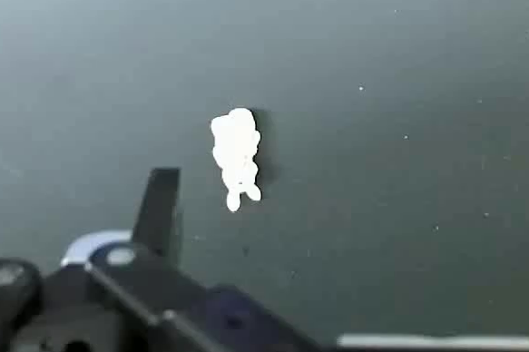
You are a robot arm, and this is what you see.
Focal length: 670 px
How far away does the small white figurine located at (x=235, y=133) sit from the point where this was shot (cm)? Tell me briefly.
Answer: Somewhere near 63cm.
